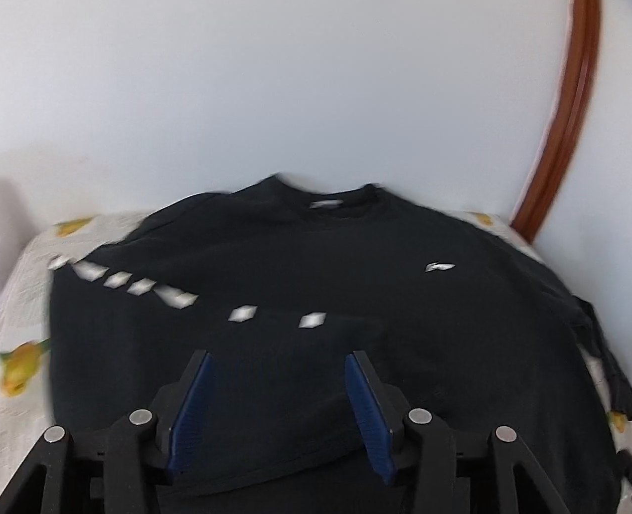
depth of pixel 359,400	9.4cm
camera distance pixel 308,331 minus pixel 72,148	-4.9cm
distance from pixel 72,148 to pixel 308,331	39.7cm
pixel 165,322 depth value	22.8cm
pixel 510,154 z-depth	55.3cm
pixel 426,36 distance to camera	35.7cm
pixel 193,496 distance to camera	13.3cm
